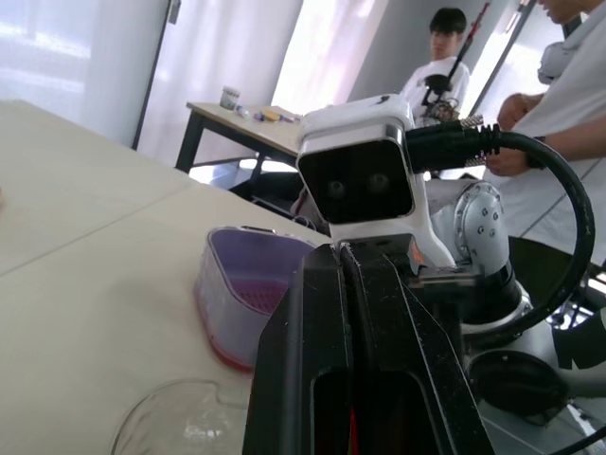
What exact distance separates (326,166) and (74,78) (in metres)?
1.077

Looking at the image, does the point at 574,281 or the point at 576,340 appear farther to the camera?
the point at 576,340

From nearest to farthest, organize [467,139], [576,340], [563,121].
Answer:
1. [467,139]
2. [576,340]
3. [563,121]

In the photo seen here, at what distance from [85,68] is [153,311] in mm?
911

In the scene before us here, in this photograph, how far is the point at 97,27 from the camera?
960 mm

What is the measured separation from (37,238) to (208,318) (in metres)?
0.207

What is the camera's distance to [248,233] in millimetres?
420

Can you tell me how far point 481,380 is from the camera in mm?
282

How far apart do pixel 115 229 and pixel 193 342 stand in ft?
0.651

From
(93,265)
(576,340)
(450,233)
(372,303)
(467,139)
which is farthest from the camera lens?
(93,265)

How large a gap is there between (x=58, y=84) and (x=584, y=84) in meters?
1.280

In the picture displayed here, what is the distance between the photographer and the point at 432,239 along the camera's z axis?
16.6cm

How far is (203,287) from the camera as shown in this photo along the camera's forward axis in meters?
0.361

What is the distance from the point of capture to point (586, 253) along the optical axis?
14.2cm

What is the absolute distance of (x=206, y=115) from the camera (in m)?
1.312

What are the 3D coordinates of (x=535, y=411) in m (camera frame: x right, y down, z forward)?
(0.177, 0.141, 0.280)

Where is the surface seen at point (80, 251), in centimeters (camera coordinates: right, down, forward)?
(-23.6, 2.6, 38.8)

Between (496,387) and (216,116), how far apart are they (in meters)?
1.240

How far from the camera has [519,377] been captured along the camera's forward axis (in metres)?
0.274

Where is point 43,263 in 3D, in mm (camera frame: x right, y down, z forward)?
(-251, 35, 353)

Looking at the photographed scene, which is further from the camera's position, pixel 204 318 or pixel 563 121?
pixel 563 121

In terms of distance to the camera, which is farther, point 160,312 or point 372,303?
point 160,312

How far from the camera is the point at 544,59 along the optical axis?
0.951 m
